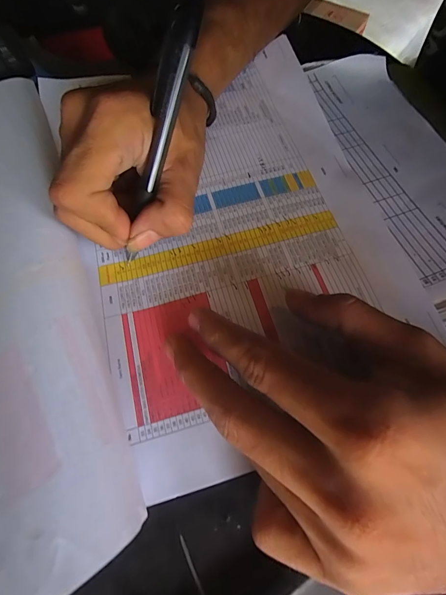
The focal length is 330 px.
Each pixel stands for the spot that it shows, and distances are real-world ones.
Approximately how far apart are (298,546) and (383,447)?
0.196 feet

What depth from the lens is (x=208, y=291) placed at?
0.625 ft

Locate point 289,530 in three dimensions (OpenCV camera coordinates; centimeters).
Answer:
(2.5, 8.8, 14.0)

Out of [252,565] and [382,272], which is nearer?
[252,565]

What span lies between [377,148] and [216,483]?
0.241m

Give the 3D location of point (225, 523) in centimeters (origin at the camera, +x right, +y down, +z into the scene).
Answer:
(0.1, 9.8, 16.1)

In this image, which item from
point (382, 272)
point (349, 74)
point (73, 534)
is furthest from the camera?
point (349, 74)

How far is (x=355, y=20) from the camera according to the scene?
2.751 feet

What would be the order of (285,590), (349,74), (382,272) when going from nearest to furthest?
1. (285,590)
2. (382,272)
3. (349,74)

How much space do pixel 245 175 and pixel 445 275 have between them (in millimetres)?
139

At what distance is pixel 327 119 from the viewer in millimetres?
244

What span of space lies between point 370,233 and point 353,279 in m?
0.035

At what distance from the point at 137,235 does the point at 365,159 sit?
176 millimetres

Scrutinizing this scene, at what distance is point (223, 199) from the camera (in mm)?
214

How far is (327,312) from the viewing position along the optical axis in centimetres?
15.5

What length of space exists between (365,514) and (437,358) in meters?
0.067

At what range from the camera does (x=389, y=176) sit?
22.5cm

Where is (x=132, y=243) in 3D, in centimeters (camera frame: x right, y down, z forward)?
(-4.9, -3.1, 17.4)

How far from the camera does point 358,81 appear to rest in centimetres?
25.9

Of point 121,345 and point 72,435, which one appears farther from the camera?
point 121,345

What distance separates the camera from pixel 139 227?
16.9 centimetres

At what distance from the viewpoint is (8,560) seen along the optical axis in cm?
11.9
